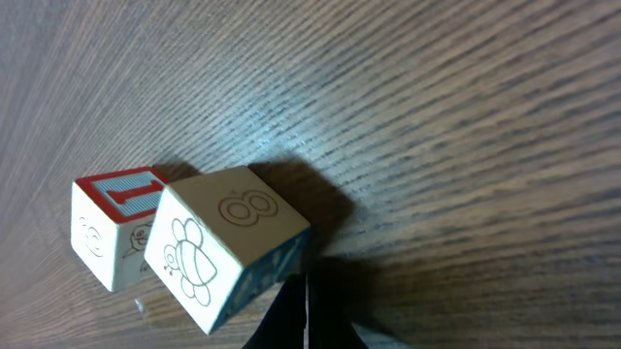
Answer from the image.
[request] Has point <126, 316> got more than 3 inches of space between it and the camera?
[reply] yes
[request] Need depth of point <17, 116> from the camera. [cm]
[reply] It's about 20.7 centimetres away.
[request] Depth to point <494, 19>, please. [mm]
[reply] The depth is 61 millimetres.
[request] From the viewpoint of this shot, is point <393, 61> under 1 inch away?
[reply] no
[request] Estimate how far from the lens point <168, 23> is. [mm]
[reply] That's 112 millimetres.
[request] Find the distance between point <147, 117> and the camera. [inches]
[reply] Maybe 5.1 inches.
